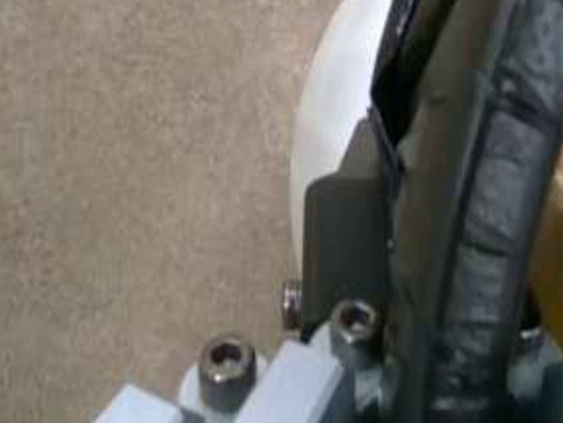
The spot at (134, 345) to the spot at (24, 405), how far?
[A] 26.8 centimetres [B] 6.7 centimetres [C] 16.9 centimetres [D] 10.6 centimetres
[B]
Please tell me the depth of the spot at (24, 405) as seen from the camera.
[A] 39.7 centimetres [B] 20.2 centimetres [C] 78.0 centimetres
[A]
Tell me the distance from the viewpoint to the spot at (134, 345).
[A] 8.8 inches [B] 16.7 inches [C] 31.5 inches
[B]
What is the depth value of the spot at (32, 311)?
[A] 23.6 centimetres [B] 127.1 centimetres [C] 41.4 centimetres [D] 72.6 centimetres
[C]
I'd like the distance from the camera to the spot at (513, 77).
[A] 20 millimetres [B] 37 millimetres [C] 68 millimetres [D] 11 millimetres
[C]
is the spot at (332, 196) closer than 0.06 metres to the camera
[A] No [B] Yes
[A]
